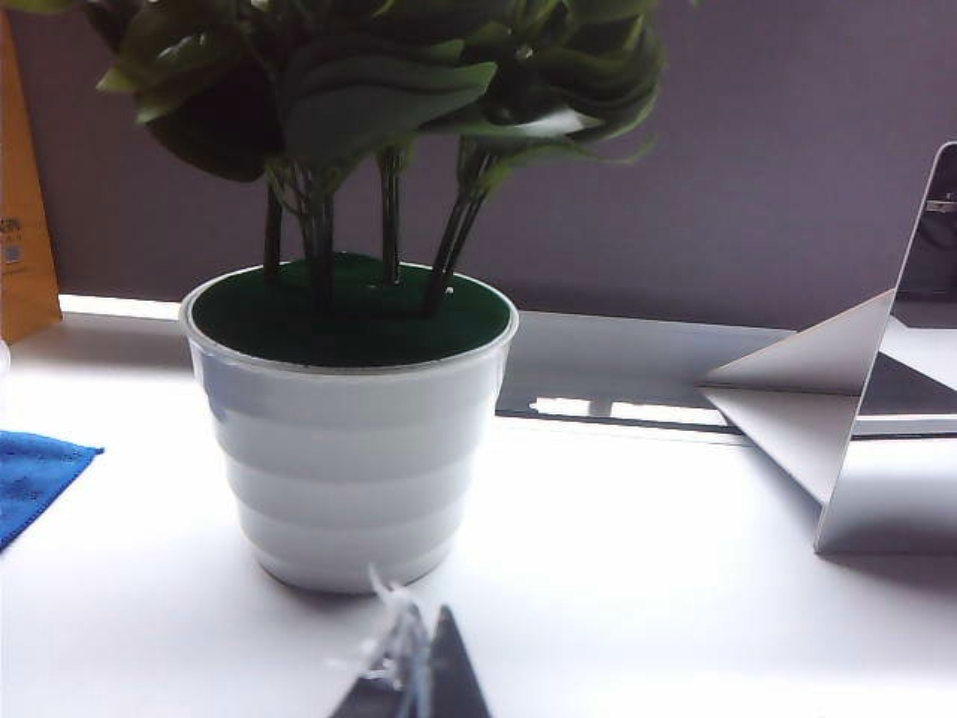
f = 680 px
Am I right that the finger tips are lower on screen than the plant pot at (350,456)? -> Yes.
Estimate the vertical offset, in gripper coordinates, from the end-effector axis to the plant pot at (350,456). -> Down: 98 mm.
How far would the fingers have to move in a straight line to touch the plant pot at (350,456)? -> Roughly 204 mm.
